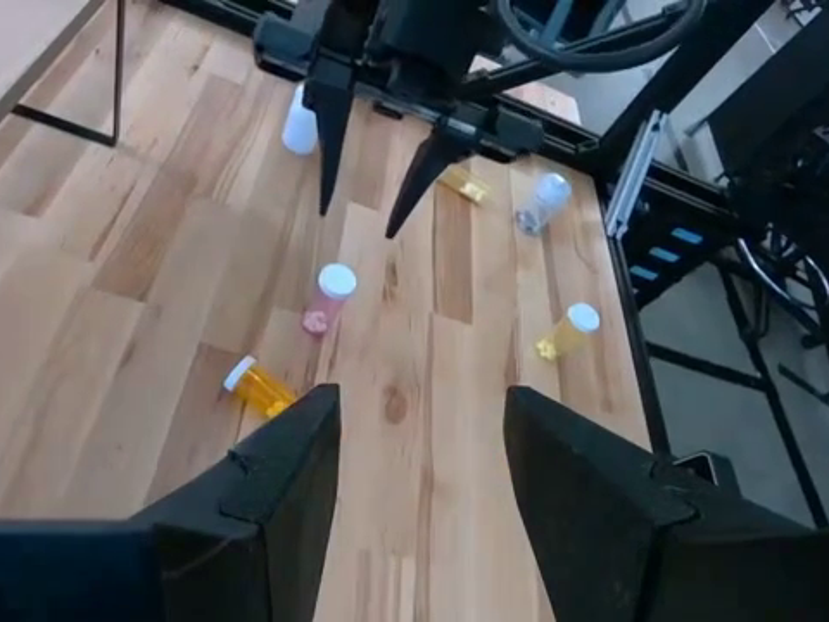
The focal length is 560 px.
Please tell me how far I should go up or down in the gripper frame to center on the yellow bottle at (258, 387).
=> Down 0.120 meters.
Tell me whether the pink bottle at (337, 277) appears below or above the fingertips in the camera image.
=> Above.
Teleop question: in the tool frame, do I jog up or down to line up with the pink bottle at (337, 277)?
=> Down.
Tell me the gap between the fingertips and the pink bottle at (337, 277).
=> 0.293 meters.
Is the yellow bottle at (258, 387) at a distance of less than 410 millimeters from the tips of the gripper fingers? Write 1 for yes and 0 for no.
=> 1
